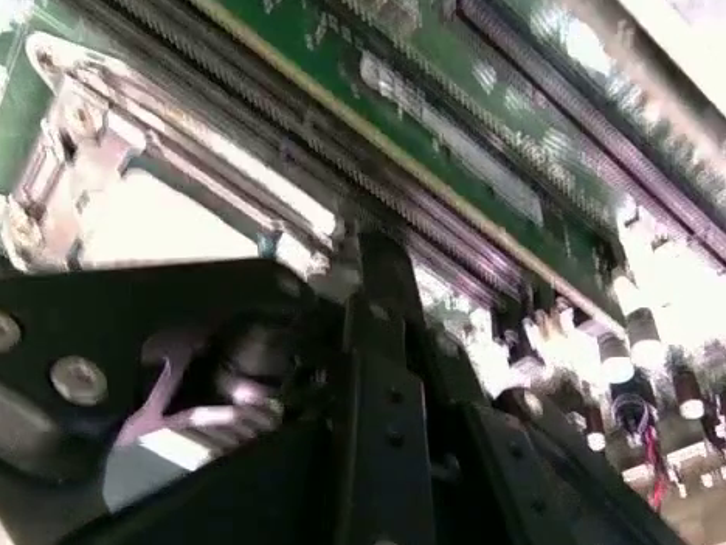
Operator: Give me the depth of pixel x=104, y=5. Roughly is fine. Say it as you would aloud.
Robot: Thirteen centimetres.
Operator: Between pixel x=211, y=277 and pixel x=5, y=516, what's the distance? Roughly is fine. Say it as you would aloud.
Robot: Five centimetres.
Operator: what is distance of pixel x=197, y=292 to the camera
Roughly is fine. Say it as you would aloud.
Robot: Ten centimetres.
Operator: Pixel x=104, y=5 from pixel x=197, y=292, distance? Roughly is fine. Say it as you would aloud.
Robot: Seven centimetres.
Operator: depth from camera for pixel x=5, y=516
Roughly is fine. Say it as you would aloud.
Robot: Six centimetres.
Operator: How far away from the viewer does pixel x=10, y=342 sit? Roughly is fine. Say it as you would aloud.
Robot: Seven centimetres.
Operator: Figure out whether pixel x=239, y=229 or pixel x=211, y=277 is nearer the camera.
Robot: Pixel x=211, y=277.
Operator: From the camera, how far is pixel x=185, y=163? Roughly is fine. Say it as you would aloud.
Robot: Fifteen centimetres.
